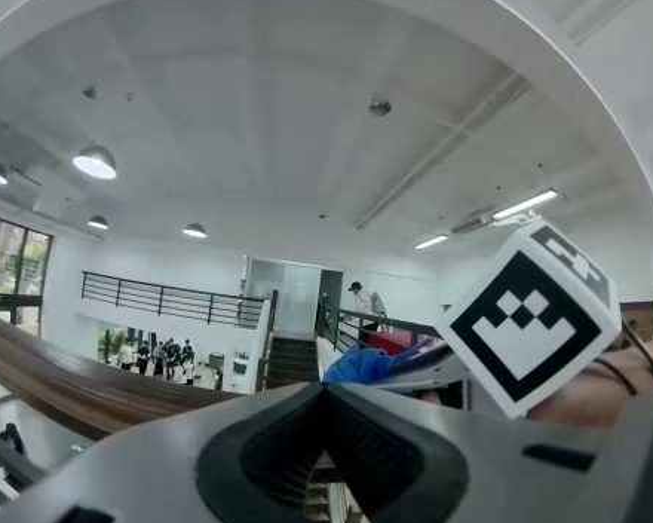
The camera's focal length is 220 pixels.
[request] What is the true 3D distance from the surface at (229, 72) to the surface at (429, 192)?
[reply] About 393.5 centimetres
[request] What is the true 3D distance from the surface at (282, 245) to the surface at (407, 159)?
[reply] About 408.5 centimetres
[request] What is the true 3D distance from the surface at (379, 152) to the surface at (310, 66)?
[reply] About 178.4 centimetres
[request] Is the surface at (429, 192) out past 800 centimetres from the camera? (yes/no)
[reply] No
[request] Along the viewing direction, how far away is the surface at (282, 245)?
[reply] About 636.9 centimetres
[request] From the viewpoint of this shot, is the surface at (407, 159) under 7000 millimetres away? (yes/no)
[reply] Yes
